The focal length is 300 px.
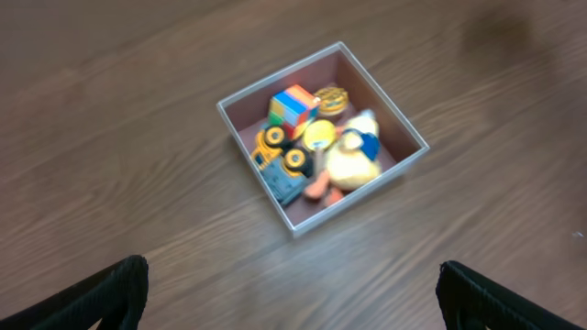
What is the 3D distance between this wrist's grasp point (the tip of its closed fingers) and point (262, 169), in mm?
307

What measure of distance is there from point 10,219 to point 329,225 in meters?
0.458

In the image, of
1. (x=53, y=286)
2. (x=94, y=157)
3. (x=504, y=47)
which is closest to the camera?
(x=53, y=286)

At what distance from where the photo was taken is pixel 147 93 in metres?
0.498

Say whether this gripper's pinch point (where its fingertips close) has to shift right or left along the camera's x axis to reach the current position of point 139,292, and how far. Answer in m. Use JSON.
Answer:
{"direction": "left", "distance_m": 0.047}

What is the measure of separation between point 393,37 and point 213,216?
43.4cm

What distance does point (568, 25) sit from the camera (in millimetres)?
535

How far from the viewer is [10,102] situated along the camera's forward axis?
495mm

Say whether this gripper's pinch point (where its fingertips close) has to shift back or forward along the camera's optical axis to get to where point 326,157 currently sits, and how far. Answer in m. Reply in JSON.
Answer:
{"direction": "forward", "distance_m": 0.315}

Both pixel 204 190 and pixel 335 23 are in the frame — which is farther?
pixel 335 23

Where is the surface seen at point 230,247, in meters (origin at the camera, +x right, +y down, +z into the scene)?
(-0.088, 0.111, 0.407)

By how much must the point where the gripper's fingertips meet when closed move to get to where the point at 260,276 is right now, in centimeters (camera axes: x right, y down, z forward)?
(-4.6, 11.2, 29.7)

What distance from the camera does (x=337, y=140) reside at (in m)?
0.422

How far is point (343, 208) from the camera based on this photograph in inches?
16.38

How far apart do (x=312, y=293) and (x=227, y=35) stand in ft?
1.497

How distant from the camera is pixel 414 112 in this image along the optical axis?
476mm

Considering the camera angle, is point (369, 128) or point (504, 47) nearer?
point (369, 128)

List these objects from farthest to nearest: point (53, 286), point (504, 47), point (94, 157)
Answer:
point (504, 47)
point (94, 157)
point (53, 286)

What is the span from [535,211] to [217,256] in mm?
449

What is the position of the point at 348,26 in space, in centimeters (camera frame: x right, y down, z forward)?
(9.8, -25.6, 54.2)

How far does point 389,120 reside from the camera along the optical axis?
0.403 metres

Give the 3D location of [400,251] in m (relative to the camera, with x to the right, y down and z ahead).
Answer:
(0.142, 0.116, 0.401)

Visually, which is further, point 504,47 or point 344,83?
point 504,47

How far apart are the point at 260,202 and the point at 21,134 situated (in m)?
0.407

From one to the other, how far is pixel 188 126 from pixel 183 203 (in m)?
0.124

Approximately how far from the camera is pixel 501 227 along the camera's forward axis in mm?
410

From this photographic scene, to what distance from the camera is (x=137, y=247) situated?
1.341 ft
